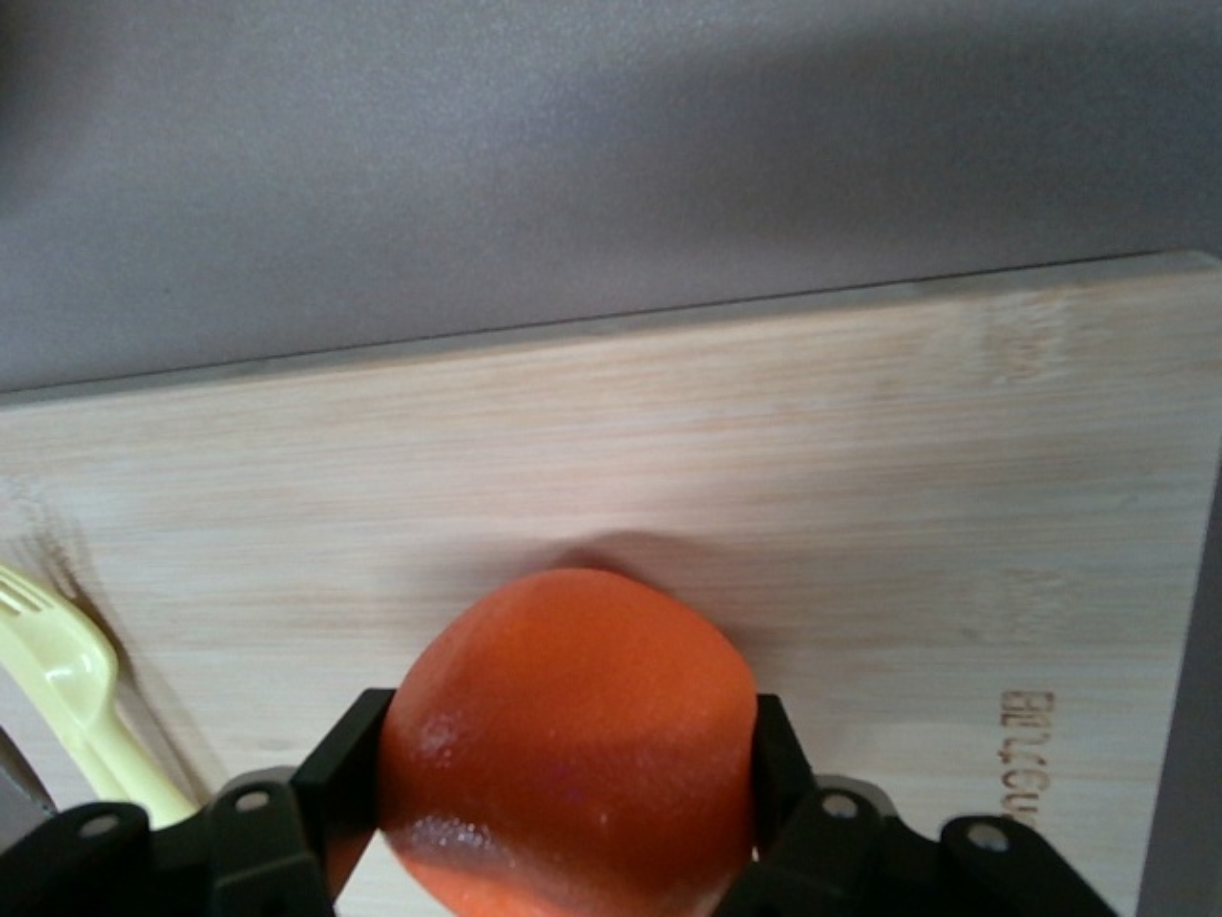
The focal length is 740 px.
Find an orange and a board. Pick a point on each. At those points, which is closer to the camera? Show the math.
Orange: pixel (569, 734), depth ≈ 11.7 cm
Board: pixel (764, 461), depth ≈ 14.3 cm
Comparison: 11.7 < 14.3
Answer: orange
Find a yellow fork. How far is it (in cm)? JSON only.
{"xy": [67, 677], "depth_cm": 20.5}
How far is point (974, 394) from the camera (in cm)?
12.9
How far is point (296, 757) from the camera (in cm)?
21.3
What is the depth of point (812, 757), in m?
0.174
